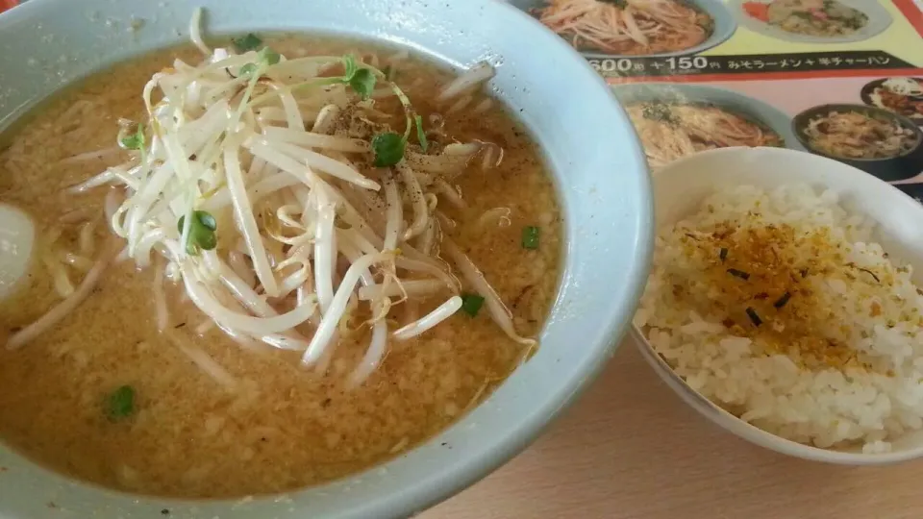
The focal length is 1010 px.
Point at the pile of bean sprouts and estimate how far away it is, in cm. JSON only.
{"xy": [292, 205], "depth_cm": 28.6}
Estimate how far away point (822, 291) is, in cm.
30.5
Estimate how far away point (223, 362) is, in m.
0.274
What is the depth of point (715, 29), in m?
0.405
